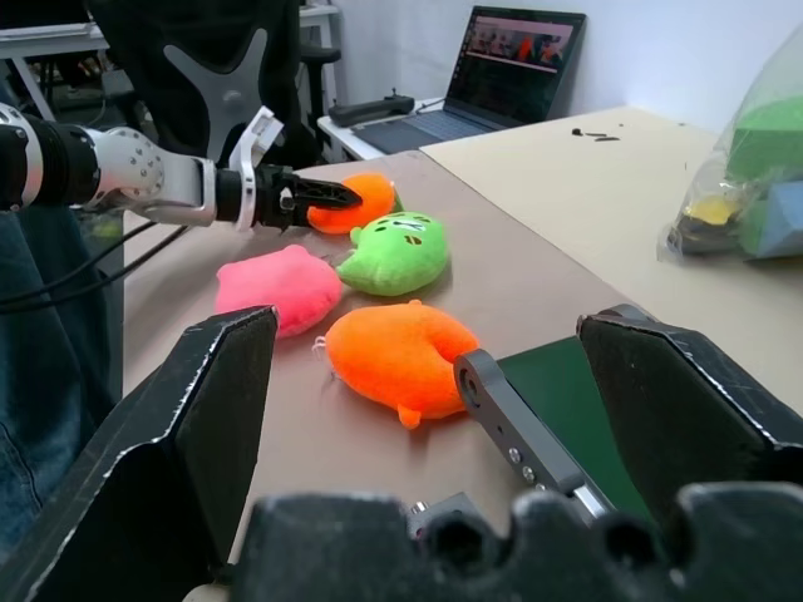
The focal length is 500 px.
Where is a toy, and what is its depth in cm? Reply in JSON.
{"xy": [394, 351], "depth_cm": 31.2}
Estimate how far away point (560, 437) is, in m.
0.238
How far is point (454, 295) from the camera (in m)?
0.428
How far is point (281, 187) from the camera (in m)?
0.471
